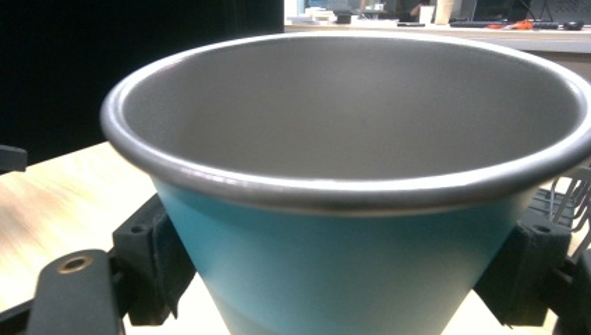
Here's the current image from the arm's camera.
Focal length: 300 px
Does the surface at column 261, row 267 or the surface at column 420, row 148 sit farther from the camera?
surface at column 420, row 148
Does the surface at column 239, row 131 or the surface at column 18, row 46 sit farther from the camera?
surface at column 18, row 46
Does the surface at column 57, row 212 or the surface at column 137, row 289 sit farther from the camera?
surface at column 57, row 212
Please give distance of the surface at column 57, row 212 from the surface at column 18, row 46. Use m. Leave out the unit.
0.702
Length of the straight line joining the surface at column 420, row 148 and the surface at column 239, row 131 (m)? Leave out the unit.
0.063
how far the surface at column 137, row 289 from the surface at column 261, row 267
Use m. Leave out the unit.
0.039
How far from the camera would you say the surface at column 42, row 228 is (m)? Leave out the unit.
0.320
